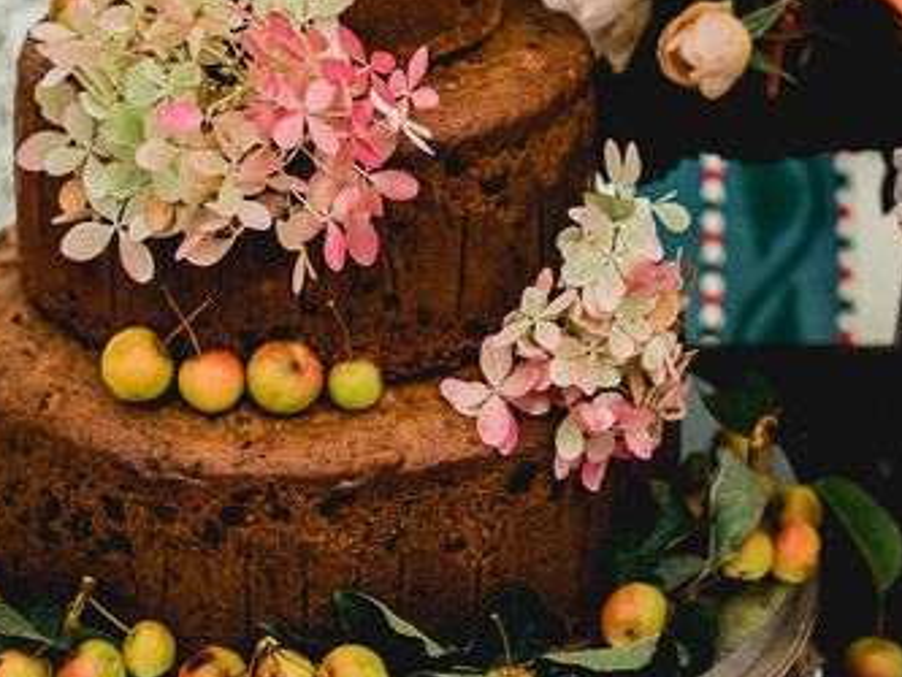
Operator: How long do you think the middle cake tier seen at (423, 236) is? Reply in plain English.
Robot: Lengthwise, the middle cake tier seen at (423, 236) comes in at around 0.21 m.
